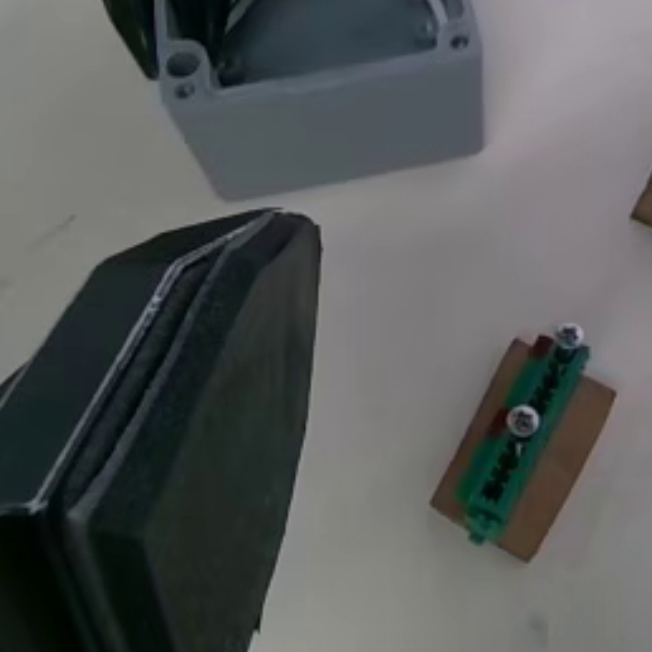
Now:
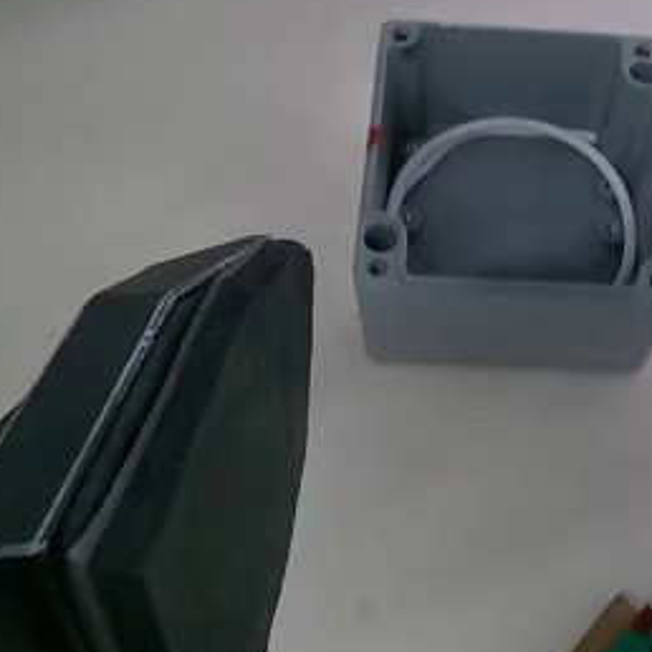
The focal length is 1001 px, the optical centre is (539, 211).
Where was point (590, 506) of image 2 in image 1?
[471, 273]
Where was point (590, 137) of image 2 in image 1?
out of view
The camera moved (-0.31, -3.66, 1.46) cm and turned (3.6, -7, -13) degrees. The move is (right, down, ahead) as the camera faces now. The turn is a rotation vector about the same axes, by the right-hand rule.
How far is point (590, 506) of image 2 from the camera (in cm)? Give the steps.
In image 1: (471, 273)
Lens distortion: small
With the camera's turn undone = (471, 273) rotated by (-3.6, 7, 13) degrees = (573, 333)
Parallax in y = 333 - 506 = -173 px
Pixels from centre = 333 - 211 = 122 px
Depth = (focal length * move down - pixels from centre * move ahead) / parallax = (1001 * (-3.66) - 122 * 1.46) / (-173) = (-3663.66 - 178.12) / (-173) = -3841.78 / (-173) = 22.2 cm
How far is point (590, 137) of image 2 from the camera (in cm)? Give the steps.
In image 1: out of view, so can't triangulate
Depth ≈ 24.9 cm
